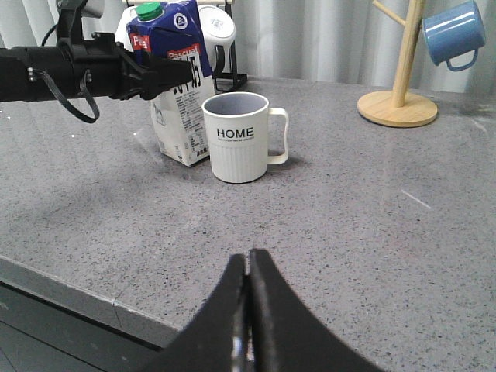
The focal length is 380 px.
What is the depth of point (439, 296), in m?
0.313
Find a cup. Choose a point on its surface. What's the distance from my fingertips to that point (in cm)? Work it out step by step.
Where the fingertips would meet: at (253, 281), depth ~ 11.7 cm
Cup: at (240, 163), depth ~ 45.5 cm
Forward = object depth - fingertip depth = 45.5 - 11.7 = 33.8 cm
Right of the fingertips ~ -1.3 cm
Down from the fingertips ~ -5.0 cm
Total distance = sqrt(forward**2 + right**2 + down**2) = sqrt(33.8**2 + (-1.3)**2 + (-5.0)**2) = 34.2 cm
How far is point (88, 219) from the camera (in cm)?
44.1
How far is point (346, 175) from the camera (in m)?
0.477
